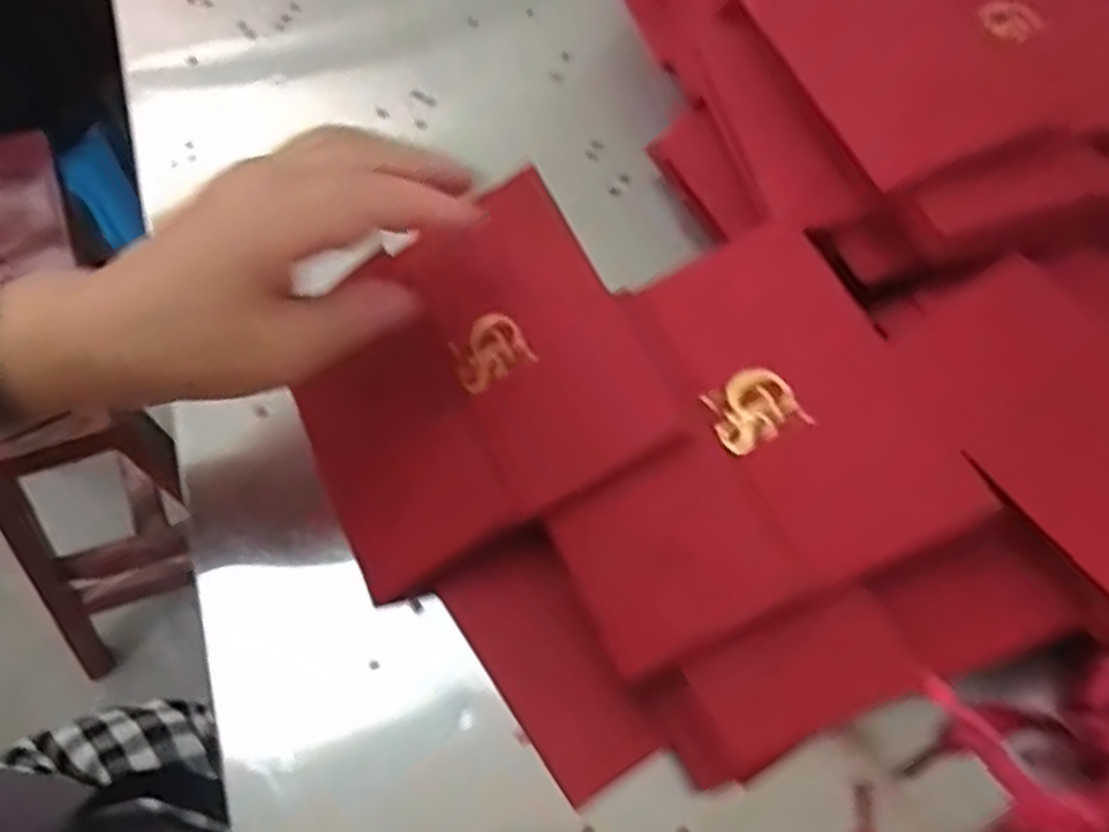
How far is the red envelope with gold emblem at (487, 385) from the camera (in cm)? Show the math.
Edges: (321, 479), (618, 302)
Actual span: about 14.0 cm
Span in the image = sqrt((618 - 321)^2 + (479 - 302)^2) = 346 px
Focal length: about 870 px
Depth = focal length * actual span / span in the image = 870 * 14.0 / 346 = 35.2 cm
